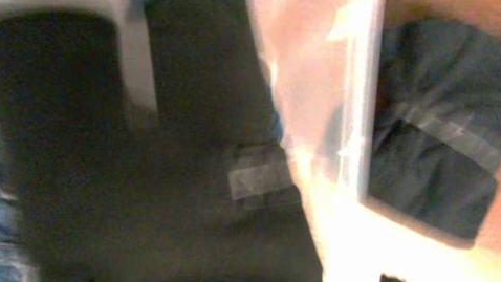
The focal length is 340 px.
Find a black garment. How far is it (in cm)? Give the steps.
Pixel: (467, 105)
Edges: (404, 211), (489, 35)
Apparent size = sqrt((489 - 404)**2 + (211 - 35)**2) = 195 px
Physical size ~ 14.1 cm
Depth = focal length * physical size / apparent size = 340 * 14.1 / 195 = 24.6 cm
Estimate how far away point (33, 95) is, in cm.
13.7
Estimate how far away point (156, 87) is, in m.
0.140
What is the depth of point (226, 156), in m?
0.142
